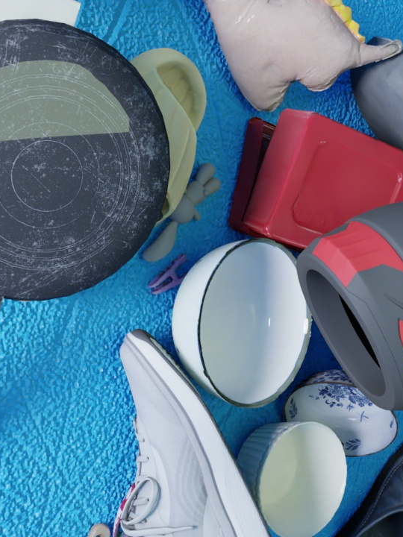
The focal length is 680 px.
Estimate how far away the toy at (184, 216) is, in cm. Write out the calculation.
Edge pixels: (214, 166), (150, 262)
Real size ≈ 10.7 cm
Size in the image = √((214 − 150)² + (262 − 166)²) = 115 px
Distance = focal length × real size / size in the image = 680 × 10.7 / 115 = 63.3 cm
